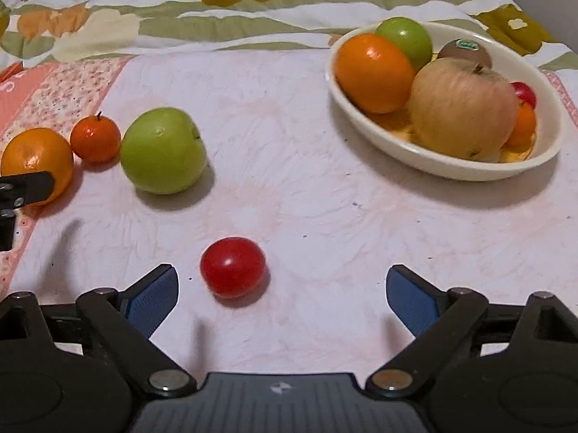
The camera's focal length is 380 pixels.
open gripper how much for the red cherry tomato?
A) 3.4 cm
B) 2.2 cm
C) 1.4 cm
=> A
Estimate depth: the floral striped quilt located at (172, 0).
A) 144.2 cm
B) 234.8 cm
C) 88.6 cm
D) 54.4 cm
=> C
Roughly how far is the cream bowl located at (452, 165) from the red cherry tomato located at (233, 267) in the actual scene?
A) 13.4 cm
B) 6.5 cm
=> A
